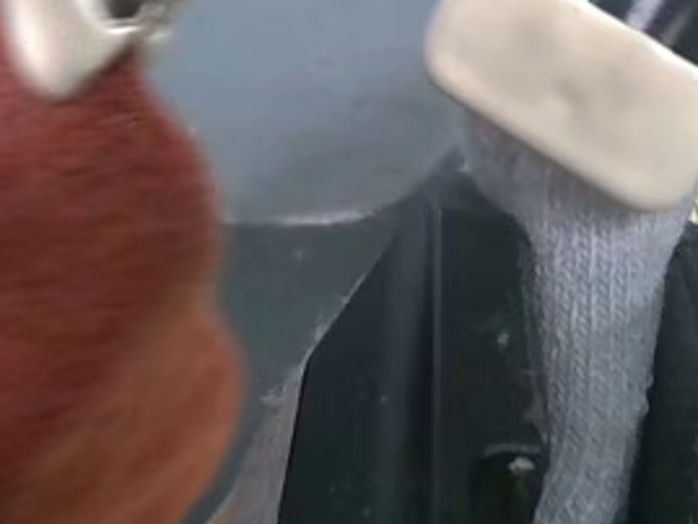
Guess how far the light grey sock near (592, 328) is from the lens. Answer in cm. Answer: 7.2 cm
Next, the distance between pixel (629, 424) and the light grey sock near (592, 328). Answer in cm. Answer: 0.7 cm
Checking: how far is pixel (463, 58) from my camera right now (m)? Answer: 0.070 m
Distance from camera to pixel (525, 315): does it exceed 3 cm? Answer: Yep
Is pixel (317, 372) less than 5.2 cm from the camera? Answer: Nope
